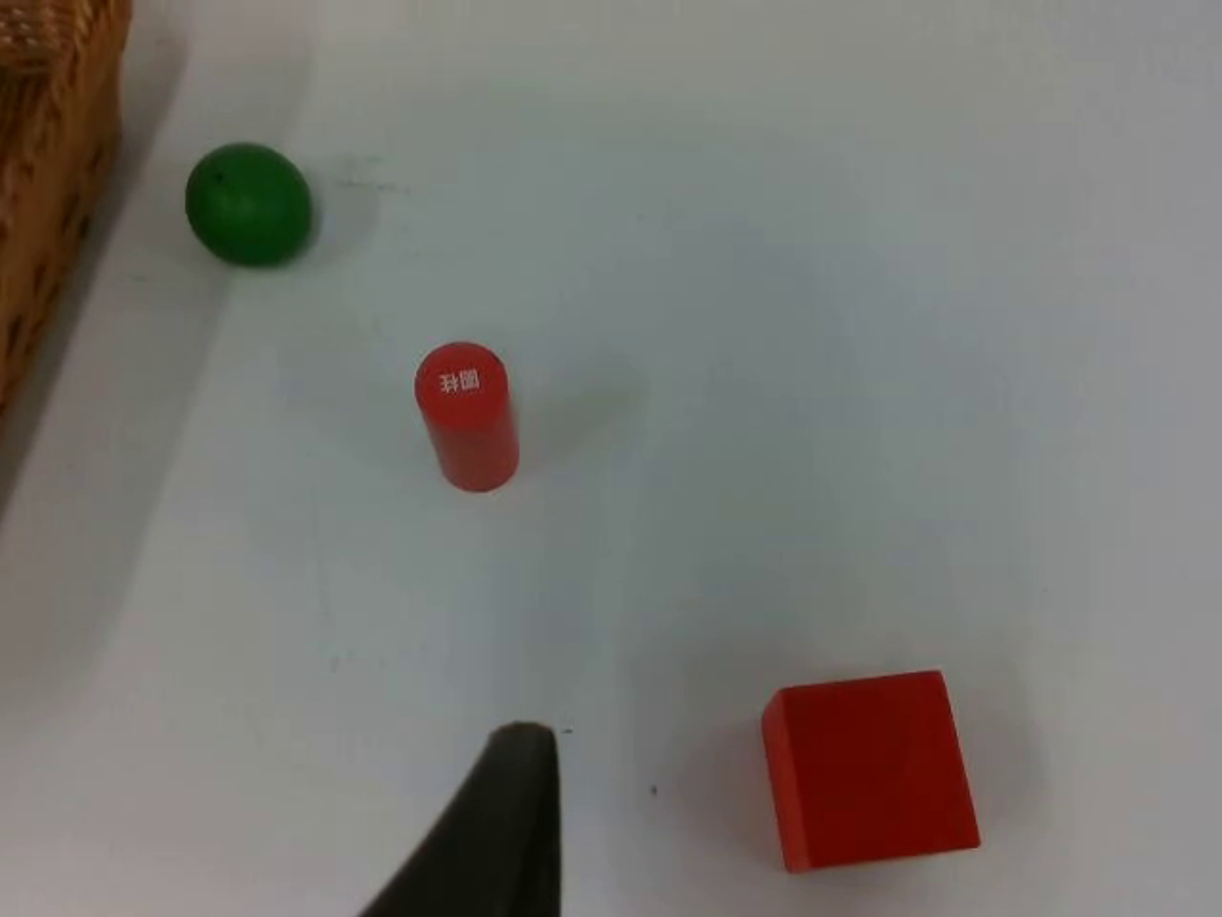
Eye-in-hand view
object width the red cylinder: 0.026 m
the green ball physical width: 0.045 m
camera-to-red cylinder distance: 0.357 m
